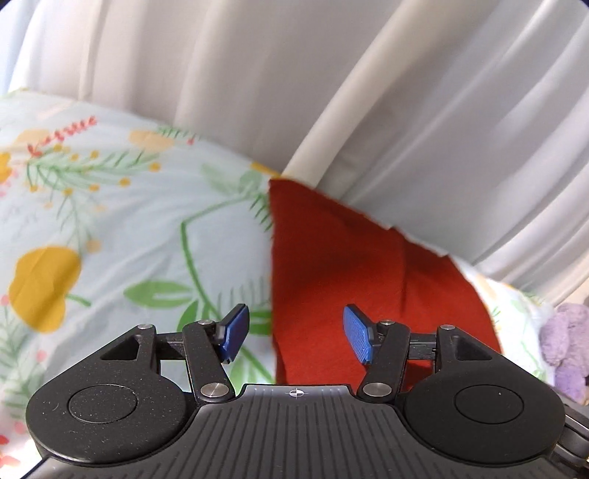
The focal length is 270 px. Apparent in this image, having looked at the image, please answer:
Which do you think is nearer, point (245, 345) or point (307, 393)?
point (307, 393)

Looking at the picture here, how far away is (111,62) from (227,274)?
1.225 feet

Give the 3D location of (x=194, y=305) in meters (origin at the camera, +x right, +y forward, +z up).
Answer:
(-0.079, 0.204, -0.048)

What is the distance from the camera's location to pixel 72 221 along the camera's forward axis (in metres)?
0.189

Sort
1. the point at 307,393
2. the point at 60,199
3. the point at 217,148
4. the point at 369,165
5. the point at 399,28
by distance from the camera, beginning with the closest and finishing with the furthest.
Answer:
the point at 307,393 → the point at 60,199 → the point at 399,28 → the point at 217,148 → the point at 369,165

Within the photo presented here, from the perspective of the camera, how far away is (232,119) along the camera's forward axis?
1.155 ft

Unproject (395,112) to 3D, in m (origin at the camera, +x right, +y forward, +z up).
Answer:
(0.146, 0.343, 0.190)

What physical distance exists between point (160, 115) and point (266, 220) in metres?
0.250

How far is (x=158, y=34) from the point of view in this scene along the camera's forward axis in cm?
26.2

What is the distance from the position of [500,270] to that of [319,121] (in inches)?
21.35

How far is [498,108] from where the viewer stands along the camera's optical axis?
11.55 inches

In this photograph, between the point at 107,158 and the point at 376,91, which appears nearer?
the point at 107,158

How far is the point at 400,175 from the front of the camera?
1.368 ft

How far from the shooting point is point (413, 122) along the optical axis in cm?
35.0

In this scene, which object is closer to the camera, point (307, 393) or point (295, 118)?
point (307, 393)

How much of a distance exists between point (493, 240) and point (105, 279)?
652 mm

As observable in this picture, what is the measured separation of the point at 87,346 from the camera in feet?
0.457

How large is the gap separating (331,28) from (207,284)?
0.323 meters

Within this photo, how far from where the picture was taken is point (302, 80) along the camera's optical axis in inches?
12.29

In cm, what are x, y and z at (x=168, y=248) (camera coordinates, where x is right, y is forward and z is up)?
(-11.1, 22.4, -0.4)

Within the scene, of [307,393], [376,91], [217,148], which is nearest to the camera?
[307,393]

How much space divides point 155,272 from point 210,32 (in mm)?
289

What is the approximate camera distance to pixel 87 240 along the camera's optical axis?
18.8 centimetres
